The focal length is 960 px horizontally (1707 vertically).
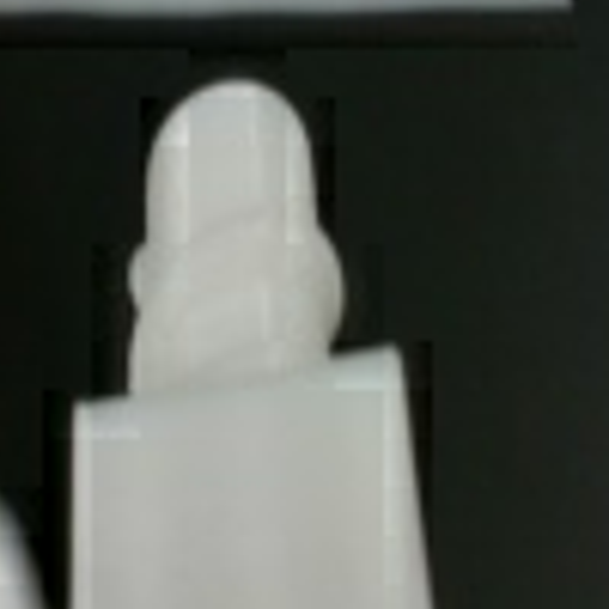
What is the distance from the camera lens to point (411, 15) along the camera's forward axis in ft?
0.592

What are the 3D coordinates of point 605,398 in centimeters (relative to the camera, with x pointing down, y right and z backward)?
(0.8, 4.7, -15.8)

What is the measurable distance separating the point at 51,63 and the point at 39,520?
0.174 feet

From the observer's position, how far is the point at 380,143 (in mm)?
173

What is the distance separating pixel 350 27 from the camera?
180 millimetres

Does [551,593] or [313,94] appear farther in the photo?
[313,94]

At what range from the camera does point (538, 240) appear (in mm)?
166

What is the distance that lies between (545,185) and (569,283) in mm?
11

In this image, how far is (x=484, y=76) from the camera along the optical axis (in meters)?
0.176

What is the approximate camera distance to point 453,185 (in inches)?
6.68

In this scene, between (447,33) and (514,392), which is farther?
(447,33)

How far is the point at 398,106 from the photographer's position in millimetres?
175

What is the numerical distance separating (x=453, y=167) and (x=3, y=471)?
0.083 metres

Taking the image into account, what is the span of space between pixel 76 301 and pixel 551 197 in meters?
0.082

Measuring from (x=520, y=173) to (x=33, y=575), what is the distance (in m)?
0.090

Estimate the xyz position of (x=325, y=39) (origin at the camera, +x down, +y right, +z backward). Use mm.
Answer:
(-28, 4, -180)

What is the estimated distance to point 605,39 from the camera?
178 mm

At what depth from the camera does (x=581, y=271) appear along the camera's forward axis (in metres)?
0.164

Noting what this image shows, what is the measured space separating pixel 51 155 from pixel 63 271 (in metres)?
0.015

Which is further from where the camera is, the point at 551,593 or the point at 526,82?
the point at 526,82

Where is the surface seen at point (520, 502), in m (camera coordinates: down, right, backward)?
(0.017, 0.033, -0.153)
